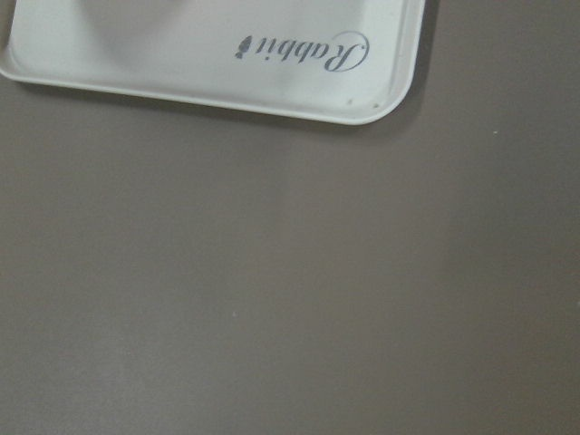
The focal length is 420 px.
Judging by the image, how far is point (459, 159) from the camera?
0.261 metres

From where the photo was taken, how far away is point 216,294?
0.939 ft

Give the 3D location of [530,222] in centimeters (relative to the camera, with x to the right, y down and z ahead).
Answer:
(14.4, 0.2, 25.3)

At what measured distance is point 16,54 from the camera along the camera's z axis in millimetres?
316

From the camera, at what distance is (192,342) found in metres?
0.288

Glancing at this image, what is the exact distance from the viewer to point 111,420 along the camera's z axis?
0.297 m

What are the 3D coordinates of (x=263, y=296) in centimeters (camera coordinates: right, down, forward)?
(-1.8, 5.1, 28.1)

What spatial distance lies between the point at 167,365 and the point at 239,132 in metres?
0.168

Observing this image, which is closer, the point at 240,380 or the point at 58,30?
the point at 240,380

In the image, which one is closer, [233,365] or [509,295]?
[509,295]

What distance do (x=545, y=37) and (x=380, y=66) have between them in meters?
0.099

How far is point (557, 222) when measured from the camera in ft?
0.822

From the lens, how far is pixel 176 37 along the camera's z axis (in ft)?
0.965

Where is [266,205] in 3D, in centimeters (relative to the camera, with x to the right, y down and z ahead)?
(-1.6, -1.0, 28.2)

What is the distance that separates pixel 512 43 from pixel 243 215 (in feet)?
0.655

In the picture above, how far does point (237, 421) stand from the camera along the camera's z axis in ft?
0.922

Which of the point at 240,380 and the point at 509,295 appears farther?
the point at 240,380

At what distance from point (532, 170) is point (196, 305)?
0.231 metres

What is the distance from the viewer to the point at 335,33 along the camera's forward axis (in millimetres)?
274

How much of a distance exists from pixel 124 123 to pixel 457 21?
0.233m

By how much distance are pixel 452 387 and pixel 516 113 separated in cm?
17.2
